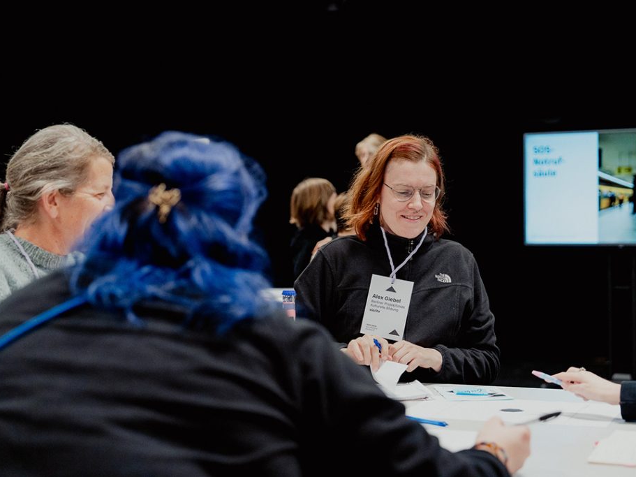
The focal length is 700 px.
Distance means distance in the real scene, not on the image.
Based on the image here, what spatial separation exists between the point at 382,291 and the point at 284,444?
148cm

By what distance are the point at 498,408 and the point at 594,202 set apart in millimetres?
3756

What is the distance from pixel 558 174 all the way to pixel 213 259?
4771 millimetres

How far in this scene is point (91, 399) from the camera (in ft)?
2.76

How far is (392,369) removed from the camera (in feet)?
6.58

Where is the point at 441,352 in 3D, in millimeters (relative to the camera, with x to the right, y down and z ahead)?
(386, 356, 2187)

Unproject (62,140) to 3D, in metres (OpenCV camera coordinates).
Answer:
(-0.75, -0.29, 2.04)

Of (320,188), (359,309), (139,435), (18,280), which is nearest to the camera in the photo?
(139,435)

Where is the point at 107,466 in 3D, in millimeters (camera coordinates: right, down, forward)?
(-248, 268, 823)

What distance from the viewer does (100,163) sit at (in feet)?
6.88

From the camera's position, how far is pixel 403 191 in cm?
235

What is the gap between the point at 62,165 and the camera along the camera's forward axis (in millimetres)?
2029

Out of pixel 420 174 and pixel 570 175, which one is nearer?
pixel 420 174

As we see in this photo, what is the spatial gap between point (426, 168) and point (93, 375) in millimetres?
1694

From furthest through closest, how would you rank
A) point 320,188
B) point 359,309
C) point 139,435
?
point 320,188 → point 359,309 → point 139,435

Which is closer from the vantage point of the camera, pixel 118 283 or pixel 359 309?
pixel 118 283

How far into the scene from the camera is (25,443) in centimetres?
85

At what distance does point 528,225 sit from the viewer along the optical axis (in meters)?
5.40

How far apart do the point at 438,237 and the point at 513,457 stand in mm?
1433

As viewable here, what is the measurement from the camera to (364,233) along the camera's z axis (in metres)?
2.46

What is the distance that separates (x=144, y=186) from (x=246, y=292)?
216 millimetres

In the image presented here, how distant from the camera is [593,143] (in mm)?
5138
